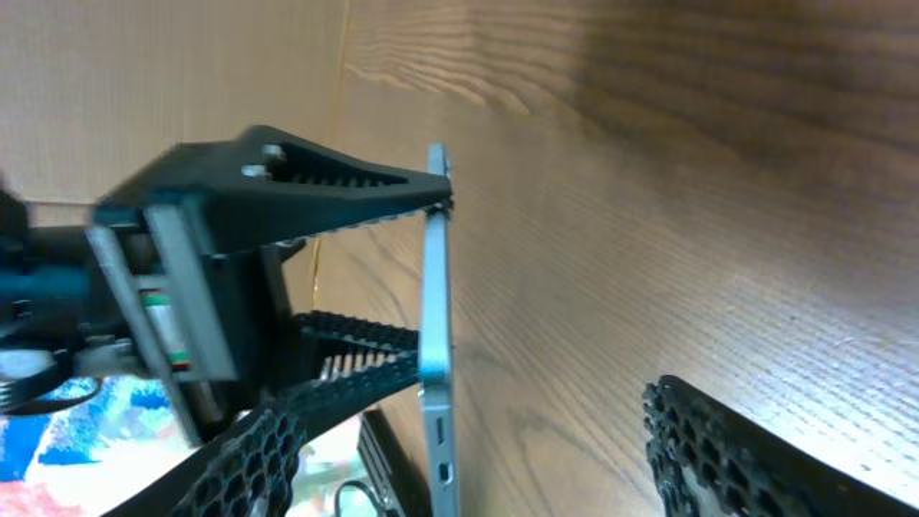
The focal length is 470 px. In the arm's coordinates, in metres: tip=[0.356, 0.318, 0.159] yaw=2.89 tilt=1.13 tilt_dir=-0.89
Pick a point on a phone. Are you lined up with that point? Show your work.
Phone: pixel (434, 289)
Where the gripper would land if lowered straight down: (827, 380)
Error right in the picture ≈ -0.025 m
Error up in the picture ≈ 0.030 m
Picture right, in the arm's axes = (cos(yaw), sin(yaw)) = (cos(2.89), sin(2.89)) = (-0.969, 0.249)
Picture up, in the arm's axes = (-sin(yaw), cos(yaw)) = (-0.249, -0.969)
Move = error right × picture right + error up × picture up = -0.025 × (-0.969, 0.249) + 0.030 × (-0.249, -0.969) = (0.017, -0.035) m
Goal = tip + move = (0.356, 0.318) + (0.017, -0.035) = (0.373, 0.283) m
Distance to move = √(0.017² + (-0.035)²) = 0.039 m
Lined up (within 0.02 m)? 0.039 ≥ 0.02, so no
